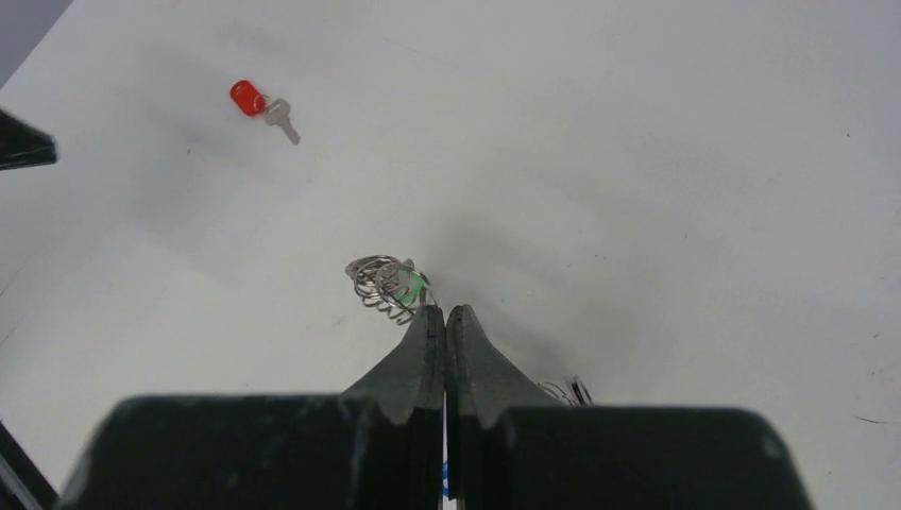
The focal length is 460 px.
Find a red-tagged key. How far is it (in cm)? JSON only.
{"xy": [249, 98], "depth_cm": 39.9}
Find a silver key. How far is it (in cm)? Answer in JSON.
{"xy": [276, 112], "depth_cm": 40.3}
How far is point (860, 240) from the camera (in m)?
0.27
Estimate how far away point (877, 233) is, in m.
0.27
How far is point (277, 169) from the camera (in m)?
0.39
